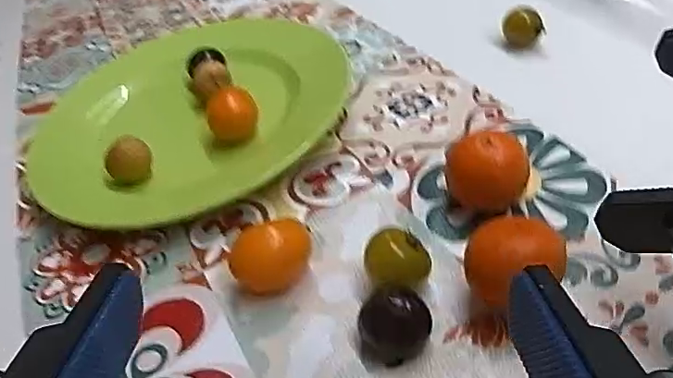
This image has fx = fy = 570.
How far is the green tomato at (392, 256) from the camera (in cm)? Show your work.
True size ≈ 2.7 cm
Edges: (364, 256), (430, 256)
Size in pixels = 430 - 364 = 66 px
Distance = focal length × true size / size in pixels = 570 × 2.7 / 66 = 23.3 cm
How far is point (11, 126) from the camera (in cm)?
42.2
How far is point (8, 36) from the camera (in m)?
0.614
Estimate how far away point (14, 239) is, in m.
0.302
